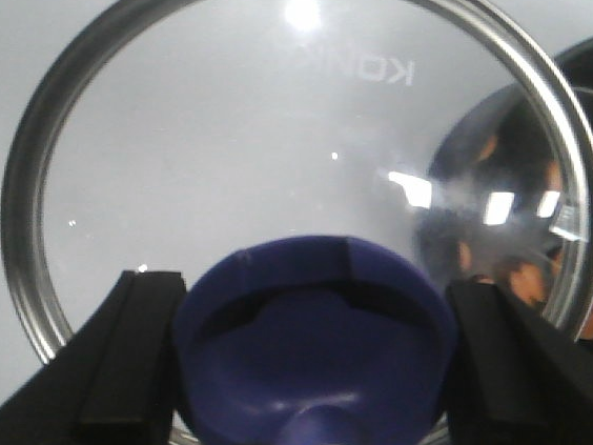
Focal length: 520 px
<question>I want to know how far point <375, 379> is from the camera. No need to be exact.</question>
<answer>0.10 meters</answer>
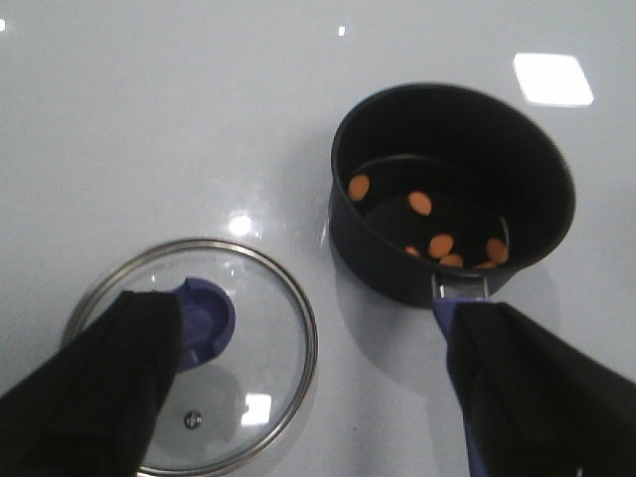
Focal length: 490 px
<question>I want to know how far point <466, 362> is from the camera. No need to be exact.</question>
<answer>0.10 meters</answer>
